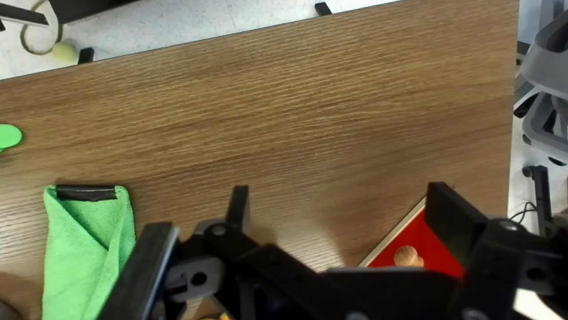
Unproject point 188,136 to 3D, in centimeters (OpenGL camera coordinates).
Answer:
(-9.1, 2.3, -30.6)

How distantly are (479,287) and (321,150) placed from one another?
25.4 centimetres

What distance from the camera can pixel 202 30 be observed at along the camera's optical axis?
32.70 inches

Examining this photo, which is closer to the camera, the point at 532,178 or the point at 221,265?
the point at 221,265

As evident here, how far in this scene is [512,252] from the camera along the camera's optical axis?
0.095 metres

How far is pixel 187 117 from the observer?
300 millimetres

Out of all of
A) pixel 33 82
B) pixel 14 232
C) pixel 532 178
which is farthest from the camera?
pixel 532 178

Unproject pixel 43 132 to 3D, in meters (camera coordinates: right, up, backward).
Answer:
(-0.213, 0.025, -0.288)

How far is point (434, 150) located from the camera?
13.63 inches

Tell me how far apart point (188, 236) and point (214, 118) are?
0.417ft

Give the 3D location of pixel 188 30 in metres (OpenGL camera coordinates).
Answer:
(-0.243, 0.333, -0.826)

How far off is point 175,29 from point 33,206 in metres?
0.638

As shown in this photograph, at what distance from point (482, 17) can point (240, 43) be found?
0.228 metres

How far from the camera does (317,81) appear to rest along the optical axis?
306 mm

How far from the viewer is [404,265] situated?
300 mm

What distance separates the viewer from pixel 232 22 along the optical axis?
836mm

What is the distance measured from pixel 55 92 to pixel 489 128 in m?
0.420

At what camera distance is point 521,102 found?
0.790 m

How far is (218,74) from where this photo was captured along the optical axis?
0.292m

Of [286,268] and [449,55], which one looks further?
[449,55]

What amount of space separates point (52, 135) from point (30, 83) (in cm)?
4.6

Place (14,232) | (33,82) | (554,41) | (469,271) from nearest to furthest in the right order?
(469,271) < (33,82) < (14,232) < (554,41)
